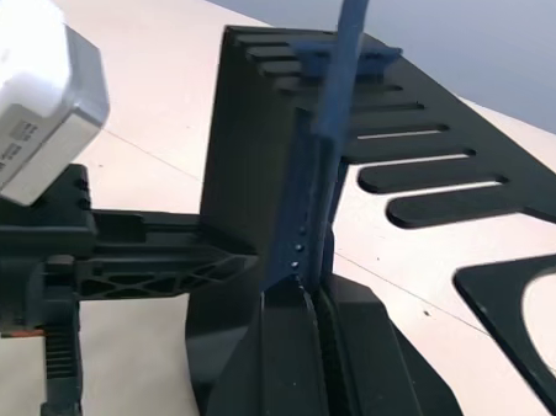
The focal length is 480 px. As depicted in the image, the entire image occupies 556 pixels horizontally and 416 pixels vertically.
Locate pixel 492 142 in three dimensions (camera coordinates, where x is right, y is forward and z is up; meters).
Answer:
(0.050, 0.116, 0.015)

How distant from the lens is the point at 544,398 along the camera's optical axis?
70mm

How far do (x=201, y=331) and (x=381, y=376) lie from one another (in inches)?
6.79

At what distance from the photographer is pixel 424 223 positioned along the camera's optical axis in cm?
9.1

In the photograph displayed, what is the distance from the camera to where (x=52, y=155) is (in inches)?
4.65

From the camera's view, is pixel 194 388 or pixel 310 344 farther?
pixel 194 388

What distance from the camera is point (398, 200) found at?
94 millimetres

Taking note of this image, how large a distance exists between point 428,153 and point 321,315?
0.156ft

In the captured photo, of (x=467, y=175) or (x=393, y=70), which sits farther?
(x=393, y=70)

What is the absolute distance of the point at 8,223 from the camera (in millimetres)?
126

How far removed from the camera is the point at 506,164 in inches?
4.26

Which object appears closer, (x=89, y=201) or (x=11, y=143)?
(x=11, y=143)

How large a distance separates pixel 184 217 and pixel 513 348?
0.129 meters

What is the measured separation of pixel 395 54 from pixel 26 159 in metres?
0.103

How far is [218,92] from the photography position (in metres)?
0.161

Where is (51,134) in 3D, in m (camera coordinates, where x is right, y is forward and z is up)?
(-0.054, 0.113, 0.017)

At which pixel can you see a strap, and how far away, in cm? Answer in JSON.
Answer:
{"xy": [332, 131], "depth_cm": 8.7}

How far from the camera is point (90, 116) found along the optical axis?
114 mm
